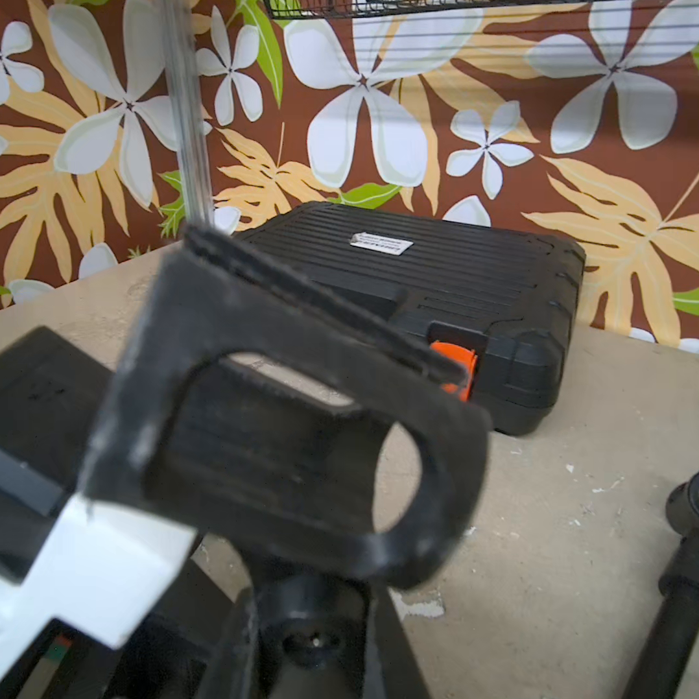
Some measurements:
What's the depth to the small white sticker? Use millimetres.
482 mm.
Forward gap along the approach axis between gripper tips and the black case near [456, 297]? Use millimetres.
293 mm.
side-to-side offset of the black case from fingertips
Use millimetres.
Right: 129 mm.
left or right of the jaws: the small white sticker
Right.
